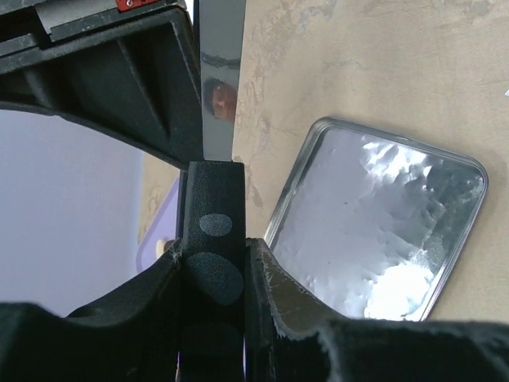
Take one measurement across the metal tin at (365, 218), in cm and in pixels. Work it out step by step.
Physical span ≈ 18.8 cm
Edge pixels: (286, 183), (456, 258)
Apparent span = √((456 − 286)² + (258 − 183)²) = 186 px
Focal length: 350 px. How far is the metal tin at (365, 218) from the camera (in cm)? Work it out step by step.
Depth = focal length × physical span / apparent span = 350 × 18.8 / 186 = 35.4 cm
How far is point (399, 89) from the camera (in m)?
0.33
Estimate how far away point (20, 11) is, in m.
0.12
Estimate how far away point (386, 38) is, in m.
0.35
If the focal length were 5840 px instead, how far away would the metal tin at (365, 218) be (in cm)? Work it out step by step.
Depth = focal length × physical span / apparent span = 5840 × 18.8 / 186 = 590.3 cm
